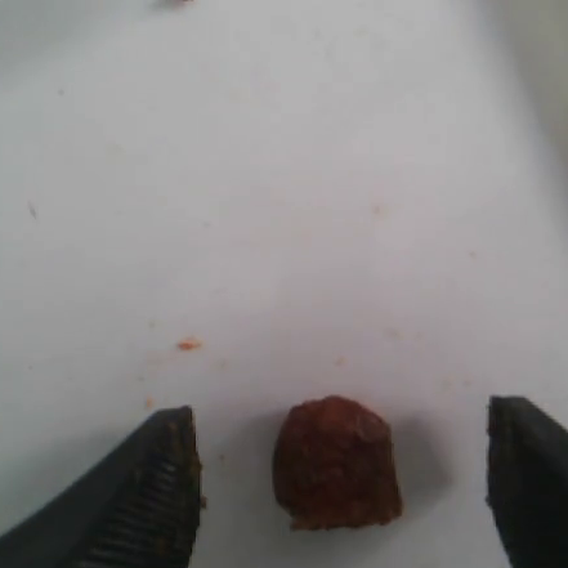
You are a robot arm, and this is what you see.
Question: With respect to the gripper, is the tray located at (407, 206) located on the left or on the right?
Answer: Right.

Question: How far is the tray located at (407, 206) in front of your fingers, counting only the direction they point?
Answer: 27 millimetres.

